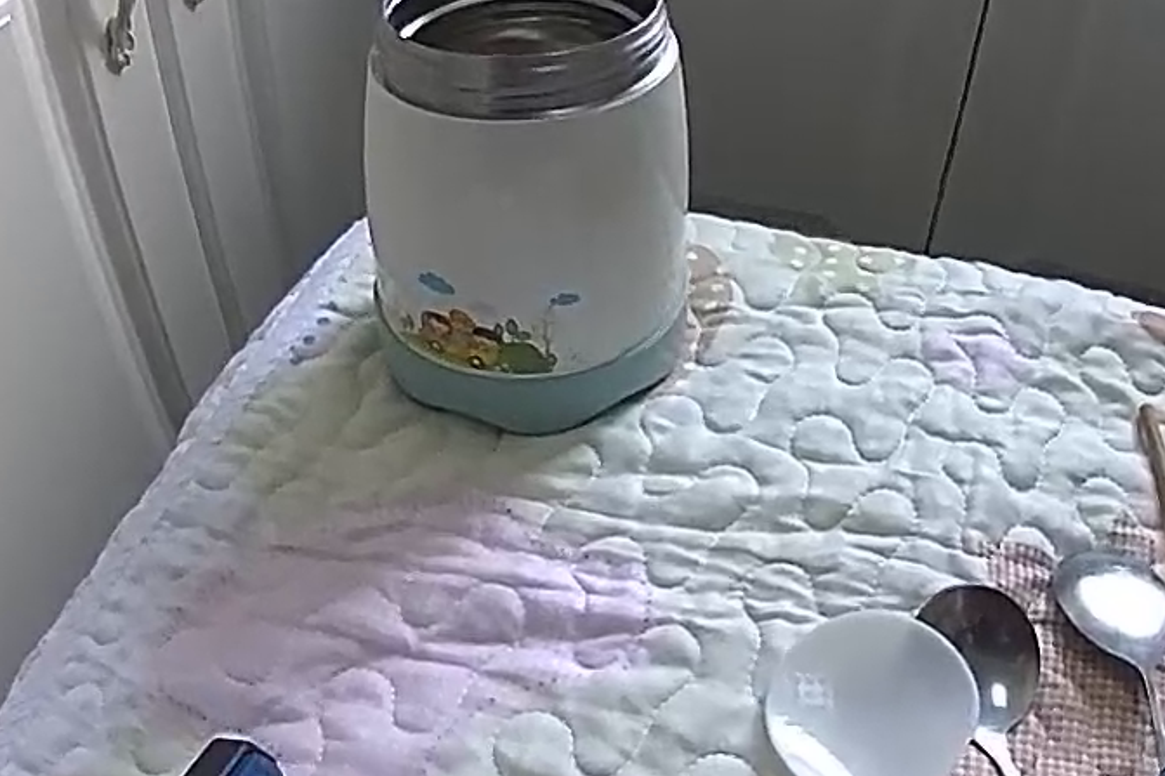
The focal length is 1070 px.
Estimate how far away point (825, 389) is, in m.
0.358
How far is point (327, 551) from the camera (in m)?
0.300
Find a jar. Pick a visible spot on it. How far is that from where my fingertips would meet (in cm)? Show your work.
Where the fingertips would meet: at (712, 755), depth ~ 13.1 cm
Jar: at (528, 193), depth ~ 27.6 cm
Ahead = object depth - fingertip depth = 27.6 - 13.1 = 14.5 cm
Right of the fingertips ~ -4.9 cm
Down from the fingertips ~ -11.0 cm
Distance = sqrt(ahead**2 + right**2 + down**2) = sqrt(14.5**2 + (-4.9)**2 + (-11.0)**2) = 18.8 cm
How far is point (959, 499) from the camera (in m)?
0.328
